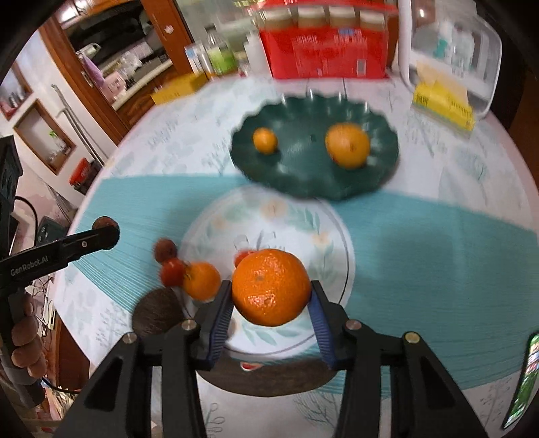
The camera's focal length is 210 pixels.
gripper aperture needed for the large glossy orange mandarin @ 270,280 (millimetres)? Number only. 43
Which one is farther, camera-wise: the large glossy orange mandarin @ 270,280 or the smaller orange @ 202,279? smaller orange
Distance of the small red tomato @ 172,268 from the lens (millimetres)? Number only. 202
